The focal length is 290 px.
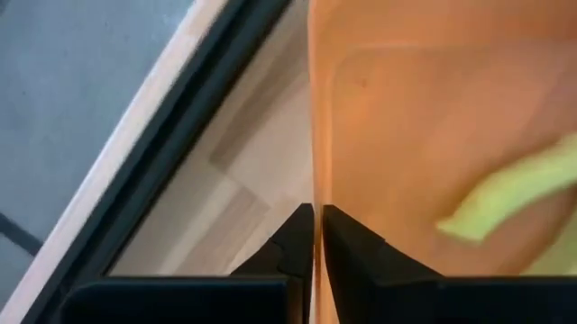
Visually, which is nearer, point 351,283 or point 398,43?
point 351,283

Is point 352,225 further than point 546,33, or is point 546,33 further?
point 546,33

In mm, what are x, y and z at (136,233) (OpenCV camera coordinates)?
(-109, 48, 204)

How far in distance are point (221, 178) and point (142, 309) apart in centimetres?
16.6

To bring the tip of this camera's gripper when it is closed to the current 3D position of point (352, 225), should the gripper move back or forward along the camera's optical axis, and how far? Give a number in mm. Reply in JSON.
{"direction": "back", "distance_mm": 24}

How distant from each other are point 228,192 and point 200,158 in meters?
0.03

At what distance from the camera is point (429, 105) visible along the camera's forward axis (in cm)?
15.6

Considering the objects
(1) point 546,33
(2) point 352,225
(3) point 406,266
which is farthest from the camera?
(1) point 546,33

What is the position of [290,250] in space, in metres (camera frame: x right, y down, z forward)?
(0.000, 0.020, 0.069)

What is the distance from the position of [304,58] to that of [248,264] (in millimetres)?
152

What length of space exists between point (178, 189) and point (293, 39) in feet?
0.41

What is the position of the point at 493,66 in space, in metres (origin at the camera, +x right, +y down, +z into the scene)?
(0.106, -0.052, 0.151)

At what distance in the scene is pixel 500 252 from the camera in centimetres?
16.5

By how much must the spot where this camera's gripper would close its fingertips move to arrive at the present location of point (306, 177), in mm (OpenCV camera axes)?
(0, -11, 82)

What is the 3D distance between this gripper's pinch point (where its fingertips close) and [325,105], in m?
0.08

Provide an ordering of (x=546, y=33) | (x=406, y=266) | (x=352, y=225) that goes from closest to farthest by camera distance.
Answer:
(x=406, y=266), (x=352, y=225), (x=546, y=33)

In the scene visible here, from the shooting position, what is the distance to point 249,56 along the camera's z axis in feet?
0.62

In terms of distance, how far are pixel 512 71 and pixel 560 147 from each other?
0.156ft

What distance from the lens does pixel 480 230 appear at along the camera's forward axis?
16.0 centimetres

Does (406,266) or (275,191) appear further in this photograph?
(275,191)

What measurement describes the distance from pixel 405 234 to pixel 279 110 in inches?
4.27

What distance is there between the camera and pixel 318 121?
6.75 inches

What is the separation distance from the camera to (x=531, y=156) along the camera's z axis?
15.5 centimetres

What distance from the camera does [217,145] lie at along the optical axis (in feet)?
0.65

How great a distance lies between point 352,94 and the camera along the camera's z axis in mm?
159

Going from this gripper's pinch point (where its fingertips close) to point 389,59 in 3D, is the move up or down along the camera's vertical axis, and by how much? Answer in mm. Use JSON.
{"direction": "up", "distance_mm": 75}

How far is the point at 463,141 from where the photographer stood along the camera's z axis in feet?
0.52
